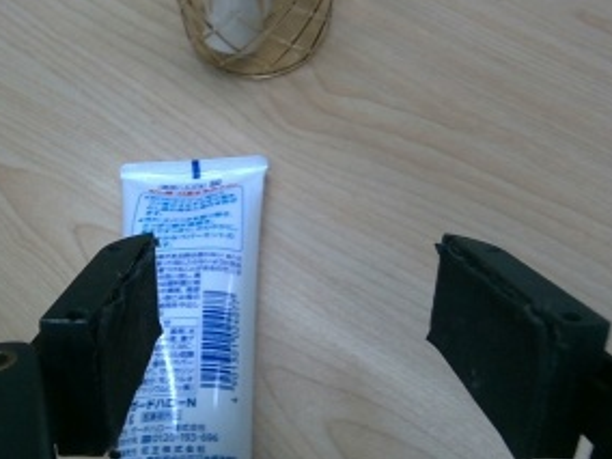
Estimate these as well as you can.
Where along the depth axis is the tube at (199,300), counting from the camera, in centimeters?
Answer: 14.8 centimeters.
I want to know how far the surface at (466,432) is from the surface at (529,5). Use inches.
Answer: 8.0 inches.
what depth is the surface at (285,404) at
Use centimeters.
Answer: 16.3 centimeters.
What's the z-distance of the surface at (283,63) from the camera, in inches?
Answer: 8.5 inches.
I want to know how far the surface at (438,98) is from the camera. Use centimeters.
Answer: 21.8 centimeters.
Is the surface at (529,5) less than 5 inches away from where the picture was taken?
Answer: Nope.
